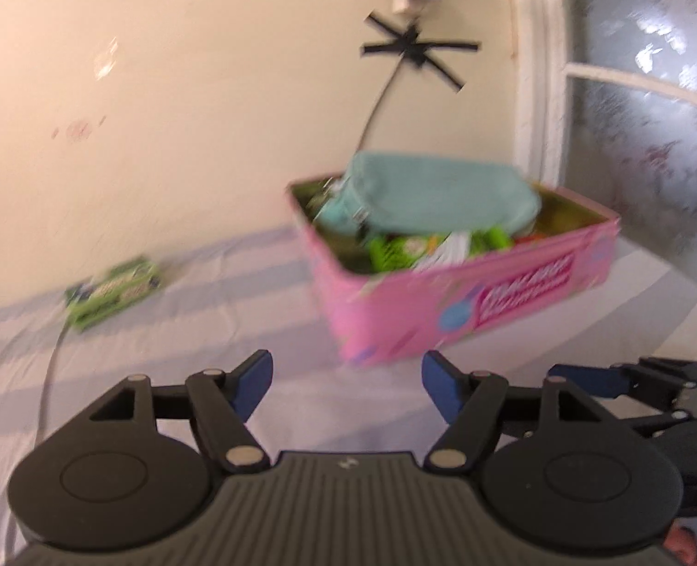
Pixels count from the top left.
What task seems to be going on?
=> The gripper seems to be moving items into or out of an open container on a table.
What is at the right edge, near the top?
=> A frosted window pane
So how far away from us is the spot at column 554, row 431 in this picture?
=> I'd estimate 0.062 meters.
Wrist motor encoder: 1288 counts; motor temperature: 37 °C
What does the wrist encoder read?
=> The wrist motor encoder reads 1288 counts.
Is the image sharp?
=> No, the scene beyond the gripper is blurry.
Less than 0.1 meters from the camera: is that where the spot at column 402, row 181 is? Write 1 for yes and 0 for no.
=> 0
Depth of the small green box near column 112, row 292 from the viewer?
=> The depth is 0.326 meters.
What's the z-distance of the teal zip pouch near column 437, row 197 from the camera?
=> Roughly 0.337 meters.
